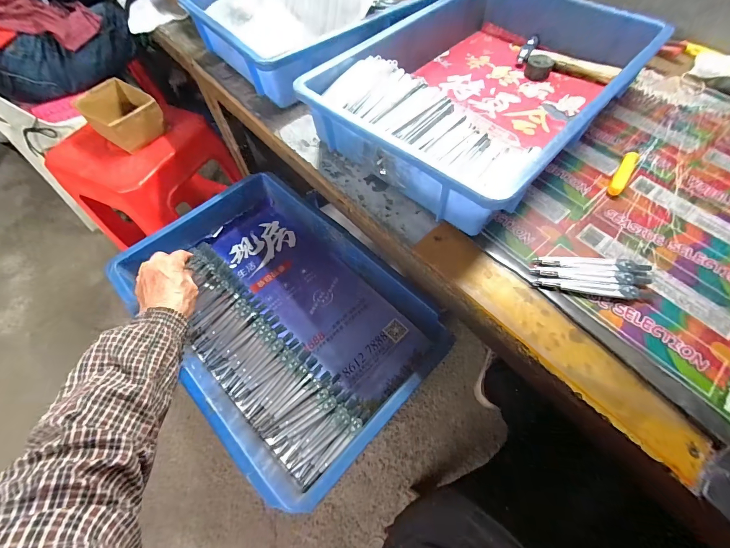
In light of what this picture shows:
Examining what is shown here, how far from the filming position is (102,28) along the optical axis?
0.799 metres

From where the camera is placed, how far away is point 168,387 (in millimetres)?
336

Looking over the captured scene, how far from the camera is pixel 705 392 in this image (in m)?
0.263

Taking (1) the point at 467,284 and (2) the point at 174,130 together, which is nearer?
(1) the point at 467,284

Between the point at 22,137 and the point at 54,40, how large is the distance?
27.4 centimetres

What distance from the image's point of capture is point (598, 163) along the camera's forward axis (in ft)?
1.333

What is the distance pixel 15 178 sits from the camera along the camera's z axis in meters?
1.320

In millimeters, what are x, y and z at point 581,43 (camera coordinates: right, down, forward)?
(352, -374, 510)

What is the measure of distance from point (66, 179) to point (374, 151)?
75.7 centimetres

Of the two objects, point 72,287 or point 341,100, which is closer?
point 341,100

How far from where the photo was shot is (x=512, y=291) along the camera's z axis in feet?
1.034

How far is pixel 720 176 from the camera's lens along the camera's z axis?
1.286 feet

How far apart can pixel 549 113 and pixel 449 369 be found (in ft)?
2.271

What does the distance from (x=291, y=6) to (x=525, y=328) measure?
65.6cm

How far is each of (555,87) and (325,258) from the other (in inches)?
17.66

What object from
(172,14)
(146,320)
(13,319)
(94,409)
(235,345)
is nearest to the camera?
(94,409)

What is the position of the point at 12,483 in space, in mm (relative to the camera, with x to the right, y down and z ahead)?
(-250, 148, 223)

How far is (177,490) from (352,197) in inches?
33.78

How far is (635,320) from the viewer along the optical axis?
0.978 ft

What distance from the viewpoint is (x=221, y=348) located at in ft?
1.463

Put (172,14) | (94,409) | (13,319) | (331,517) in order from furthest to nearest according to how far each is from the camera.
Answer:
(13,319) > (331,517) > (172,14) > (94,409)

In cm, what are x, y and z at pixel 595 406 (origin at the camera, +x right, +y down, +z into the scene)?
(19.3, 11.0, 26.3)

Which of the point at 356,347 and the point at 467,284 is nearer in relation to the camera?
the point at 467,284
